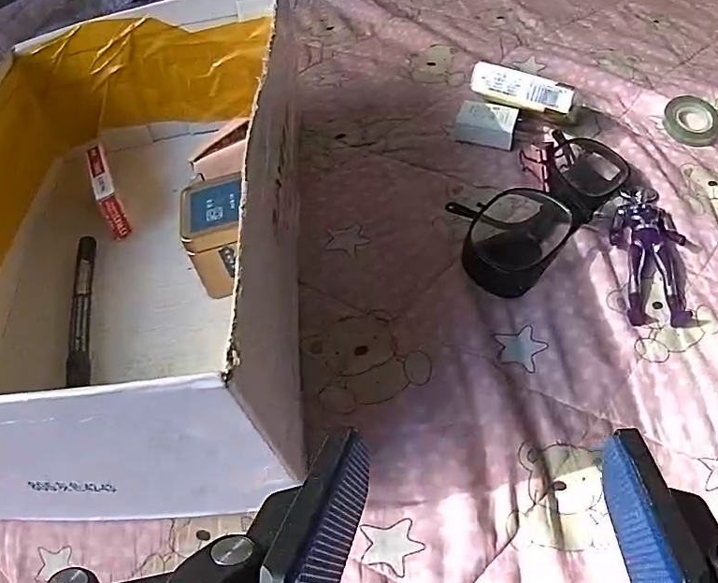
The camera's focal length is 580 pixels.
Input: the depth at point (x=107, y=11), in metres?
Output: approx. 0.65m
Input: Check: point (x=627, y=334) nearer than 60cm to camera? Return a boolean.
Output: true
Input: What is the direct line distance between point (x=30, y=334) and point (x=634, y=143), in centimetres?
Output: approx. 45cm
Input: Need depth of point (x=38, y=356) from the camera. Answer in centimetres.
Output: approx. 33cm
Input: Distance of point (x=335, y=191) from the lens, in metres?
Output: approx. 0.39m
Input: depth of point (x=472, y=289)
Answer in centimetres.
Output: approx. 32cm
